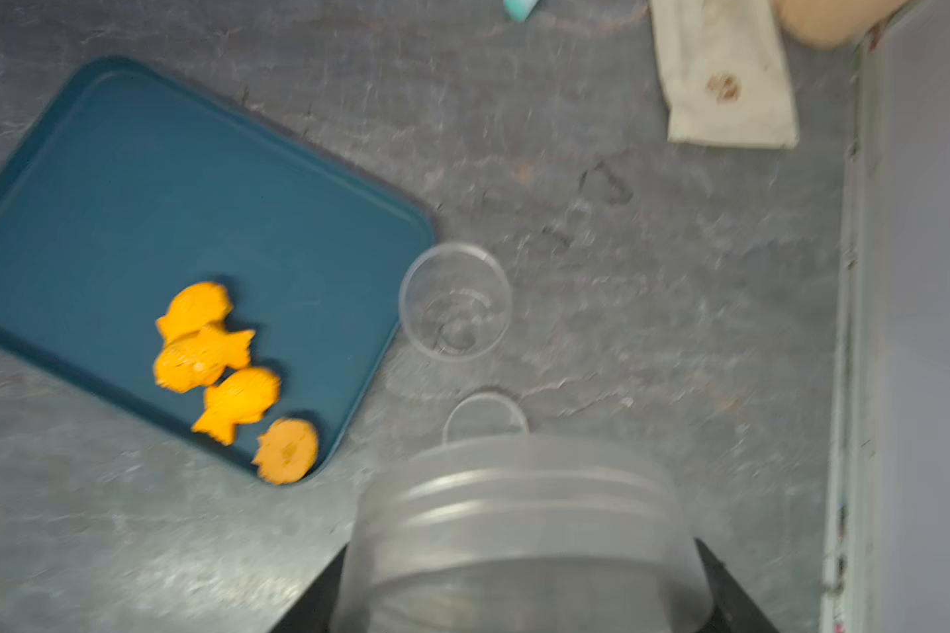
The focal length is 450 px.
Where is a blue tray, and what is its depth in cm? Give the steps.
Position in the image: (145, 194)
Endpoints: (2, 170), (380, 358)
Apparent span = sqrt((380 - 2)**2 + (358 - 170)**2) = 422 px
Real span ~ 31.0 cm
Depth = focal length * real span / apparent span = 450 * 31.0 / 422 = 33.1 cm
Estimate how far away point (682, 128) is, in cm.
41.7
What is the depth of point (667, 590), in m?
0.07
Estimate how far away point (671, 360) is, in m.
0.39
